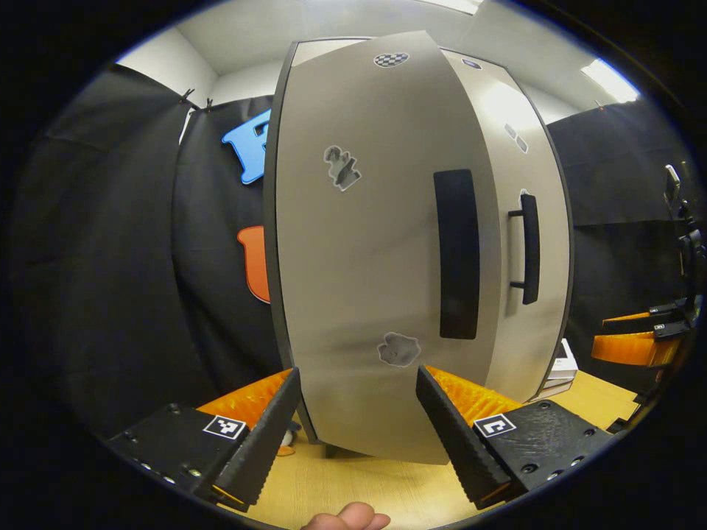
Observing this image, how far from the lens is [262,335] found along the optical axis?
0.74 meters

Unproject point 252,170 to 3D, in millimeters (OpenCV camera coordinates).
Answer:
(-365, -383, 724)

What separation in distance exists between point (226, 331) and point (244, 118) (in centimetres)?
94.4

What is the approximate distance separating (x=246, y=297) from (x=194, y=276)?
0.22 metres

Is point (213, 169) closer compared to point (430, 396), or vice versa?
point (430, 396)

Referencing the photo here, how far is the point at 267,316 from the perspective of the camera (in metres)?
0.74

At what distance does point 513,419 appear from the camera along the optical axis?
5.6 cm

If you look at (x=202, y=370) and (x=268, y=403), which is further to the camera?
(x=202, y=370)

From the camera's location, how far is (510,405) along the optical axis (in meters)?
0.07

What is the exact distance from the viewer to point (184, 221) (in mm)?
680

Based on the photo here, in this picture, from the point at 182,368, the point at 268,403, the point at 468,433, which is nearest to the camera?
the point at 468,433

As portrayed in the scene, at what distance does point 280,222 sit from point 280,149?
0.360ft

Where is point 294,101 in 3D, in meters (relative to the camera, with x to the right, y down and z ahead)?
(-0.086, -0.259, 0.245)

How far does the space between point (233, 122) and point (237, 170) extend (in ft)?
0.91

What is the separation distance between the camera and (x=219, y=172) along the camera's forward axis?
2.305ft

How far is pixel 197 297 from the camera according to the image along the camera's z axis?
70.8 centimetres

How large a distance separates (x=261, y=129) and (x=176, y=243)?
579 millimetres

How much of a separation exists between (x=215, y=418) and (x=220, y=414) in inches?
0.43

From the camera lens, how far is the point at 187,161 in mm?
664

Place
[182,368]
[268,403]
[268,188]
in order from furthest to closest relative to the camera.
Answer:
[182,368] > [268,188] > [268,403]

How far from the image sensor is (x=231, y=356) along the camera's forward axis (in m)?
0.74

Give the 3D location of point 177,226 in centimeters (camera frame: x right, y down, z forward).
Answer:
(-64.4, -16.2, 67.5)

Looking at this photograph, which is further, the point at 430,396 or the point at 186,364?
the point at 186,364
